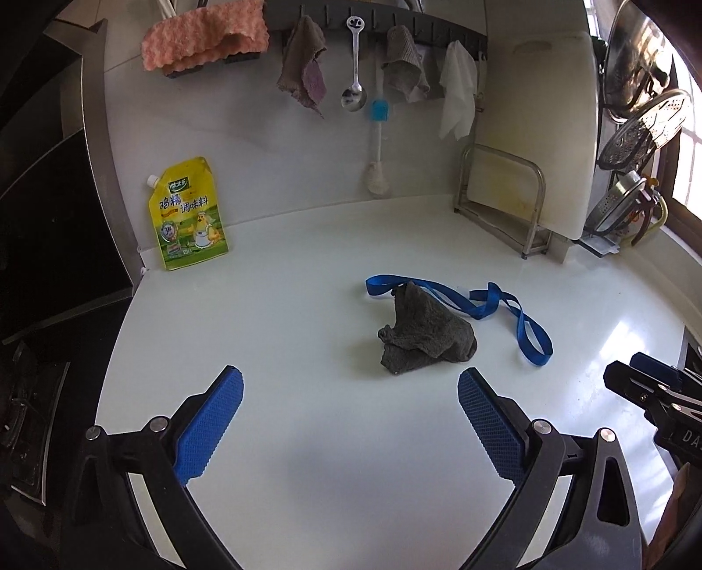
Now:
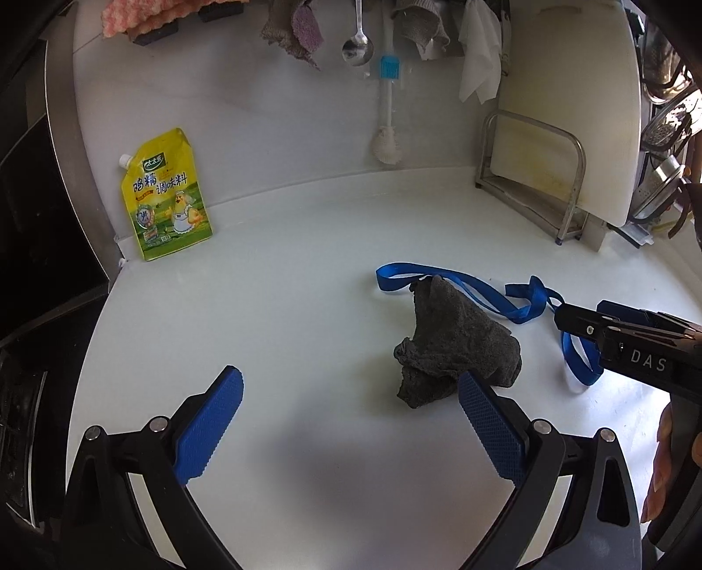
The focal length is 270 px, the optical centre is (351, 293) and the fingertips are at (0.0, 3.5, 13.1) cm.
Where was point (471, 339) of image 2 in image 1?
[435, 325]
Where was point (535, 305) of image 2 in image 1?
[490, 303]
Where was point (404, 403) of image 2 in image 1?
[385, 368]
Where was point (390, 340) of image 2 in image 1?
[374, 329]
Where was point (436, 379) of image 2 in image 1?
[409, 352]
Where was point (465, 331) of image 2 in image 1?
[431, 321]
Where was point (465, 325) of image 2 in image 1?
[431, 317]
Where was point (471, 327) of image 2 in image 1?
[436, 318]
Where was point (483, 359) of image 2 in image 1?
[442, 337]
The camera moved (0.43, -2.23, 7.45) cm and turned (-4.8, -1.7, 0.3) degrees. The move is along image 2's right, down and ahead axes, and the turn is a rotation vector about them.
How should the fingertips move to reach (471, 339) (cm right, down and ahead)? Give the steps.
In image 1: (435, 325)
Lens distortion: small
Corrected for the turn = (435, 325) rotated by (4.8, 1.7, -0.3) degrees = (443, 302)
Shift in y = 302 − 339 = -37 px
Pixels from centre = 302 − 293 = 9 px
Depth = (focal length × move down − pixels from centre × move ahead) / shift = (270 × (-2.23) − 9 × 7.45) / (-37) = (-602.1 − 67.05) / (-37) = -669.15 / (-37) = 18.1 cm
Right of the camera ≈ 8.8 cm
Down from the camera ≈ 3.4 cm
Offset = (right, down, depth) − fingertips = (8.8, 3.4, 18.1) − (0.0, 3.5, 13.1) = (8.8, -0.1, 5.0) cm
Between the fingers? no
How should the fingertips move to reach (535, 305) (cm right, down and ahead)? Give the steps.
In image 1: (490, 303)
Lens distortion: too large to triangulate
Depth ≈ 19.2 cm
Right of the camera ≈ 15.8 cm
Down from the camera ≈ 1.0 cm
Offset = (right, down, depth) − fingertips = (15.8, 1.0, 19.2) − (0.0, 3.5, 13.1) = (15.8, -2.5, 6.1) cm
Between the fingers? no
